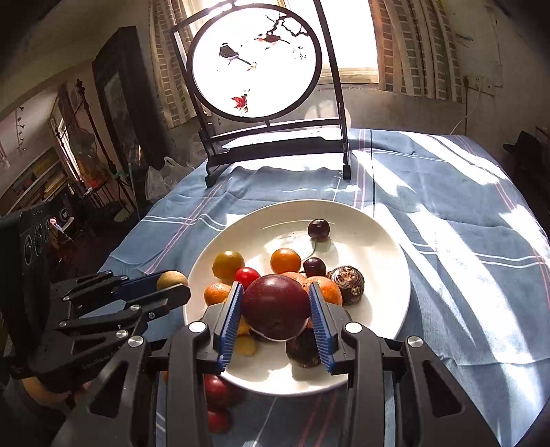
Question: What's the range from the camera to the dark red plum at (x=276, y=309)?
Answer: around 4.2 inches

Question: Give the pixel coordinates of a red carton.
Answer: There isn't a red carton in this view.

Question: What distance separates the white plate at (x=375, y=248) from the camera?
Answer: around 9.5 inches

